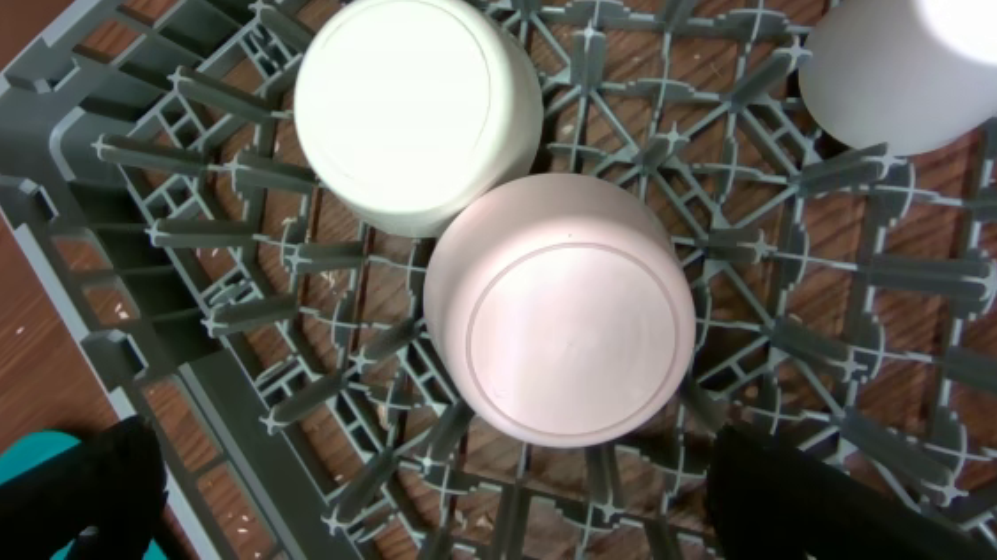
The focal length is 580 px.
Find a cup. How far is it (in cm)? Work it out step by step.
Pixel: (558, 309)
Edge pixels: (500, 186), (623, 432)
Span in pixels = √((623 - 500)² + (432 - 186)²) = 275 px
Physical span ≈ 10.9 cm
Depth = focal length × physical span / span in pixels = 580 × 10.9 / 275 = 23.0 cm
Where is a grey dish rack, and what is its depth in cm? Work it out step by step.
Pixel: (139, 155)
Edge pixels: (18, 240), (985, 240)
Span in pixels = 985 - 18 = 967 px
Physical span ≈ 46.4 cm
Depth = focal length × physical span / span in pixels = 580 × 46.4 / 967 = 27.8 cm
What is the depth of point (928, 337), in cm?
27.7
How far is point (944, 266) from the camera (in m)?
0.23
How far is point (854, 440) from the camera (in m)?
0.26
